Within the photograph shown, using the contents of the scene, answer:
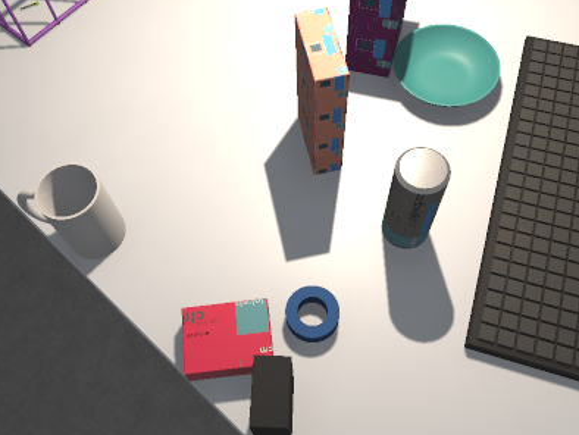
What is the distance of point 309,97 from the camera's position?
0.653 m

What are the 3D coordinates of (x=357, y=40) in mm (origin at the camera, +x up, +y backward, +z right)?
(219, -767, 84)

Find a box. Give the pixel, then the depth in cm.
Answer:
(272,398), 53.4 cm

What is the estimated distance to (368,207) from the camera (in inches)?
28.63

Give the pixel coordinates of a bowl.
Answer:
(446,65)

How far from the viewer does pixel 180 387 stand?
1499 millimetres

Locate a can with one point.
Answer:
(415,196)

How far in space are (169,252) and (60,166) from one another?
15.2cm

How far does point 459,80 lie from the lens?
0.803m

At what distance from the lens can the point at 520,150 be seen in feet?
2.416

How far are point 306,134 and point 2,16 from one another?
1.531ft

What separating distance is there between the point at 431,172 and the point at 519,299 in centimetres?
17.8

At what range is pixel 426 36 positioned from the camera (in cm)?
81.7

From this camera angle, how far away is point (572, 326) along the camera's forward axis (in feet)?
2.096

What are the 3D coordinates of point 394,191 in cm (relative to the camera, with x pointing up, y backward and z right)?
(2.6, -61.5, 10.4)

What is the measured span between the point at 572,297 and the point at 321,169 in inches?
12.05

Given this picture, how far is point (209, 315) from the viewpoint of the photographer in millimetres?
642

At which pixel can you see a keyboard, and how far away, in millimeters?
(554, 213), 701 millimeters
